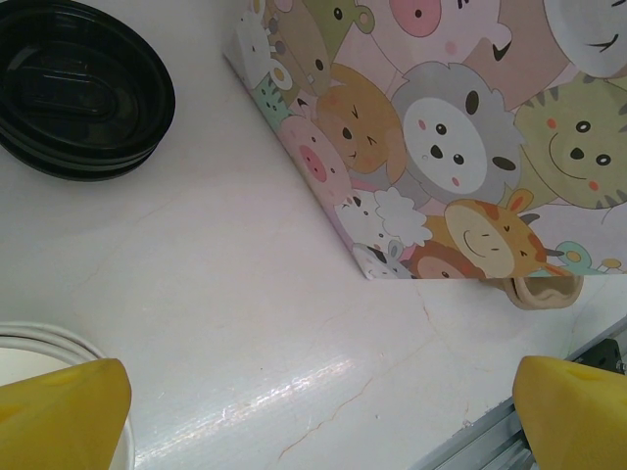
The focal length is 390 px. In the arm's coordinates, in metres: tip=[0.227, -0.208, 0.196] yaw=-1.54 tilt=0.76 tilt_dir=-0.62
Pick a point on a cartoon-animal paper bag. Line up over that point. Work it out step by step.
Cartoon-animal paper bag: at (454, 129)
Going straight down, the gripper lands at: (182, 322)
Offset right in the image ~ 0.091 m
Offset up in the image ~ 0.093 m
Image right, in the arm's axes = (cos(yaw), sin(yaw)) = (cos(-1.54), sin(-1.54)) = (0.031, -1.000)
Image up, in the arm's axes = (-sin(yaw), cos(yaw)) = (1.000, 0.031)
Move = offset right * image right + offset up * image up = 0.091 * (0.031, -1.000) + 0.093 * (1.000, 0.031) = (0.096, -0.088) m
Goal = tip + move = (0.227, -0.208) + (0.096, -0.088) = (0.323, -0.296) m
Distance to move = sqrt(0.096**2 + (-0.088)**2) = 0.130 m
Already lined up (within 0.02 m)? 0.130 >= 0.02, so no
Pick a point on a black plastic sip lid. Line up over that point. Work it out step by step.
Black plastic sip lid: at (88, 90)
Going straight down, the gripper lands at: (182, 322)
Offset right in the image ~ -0.060 m
Offset up in the image ~ 0.131 m
Image right, in the arm's axes = (cos(yaw), sin(yaw)) = (cos(-1.54), sin(-1.54)) = (0.031, -1.000)
Image up, in the arm's axes = (-sin(yaw), cos(yaw)) = (1.000, 0.031)
Move = offset right * image right + offset up * image up = -0.060 * (0.031, -1.000) + 0.131 * (1.000, 0.031) = (0.129, 0.064) m
Goal = tip + move = (0.227, -0.208) + (0.129, 0.064) = (0.356, -0.144) m
Distance to move = sqrt(0.129**2 + 0.064**2) = 0.144 m
Already lined up (within 0.02 m)? 0.144 >= 0.02, so no
